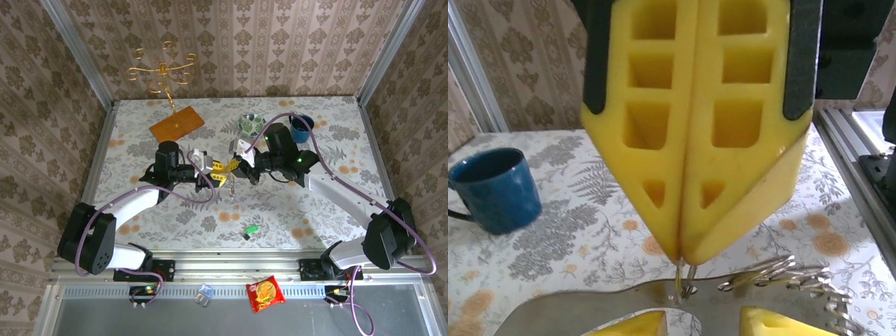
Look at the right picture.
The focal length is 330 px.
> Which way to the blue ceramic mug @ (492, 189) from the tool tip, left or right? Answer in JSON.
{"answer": "left"}
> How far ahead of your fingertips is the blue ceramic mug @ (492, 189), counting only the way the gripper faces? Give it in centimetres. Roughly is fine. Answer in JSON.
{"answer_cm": 29}
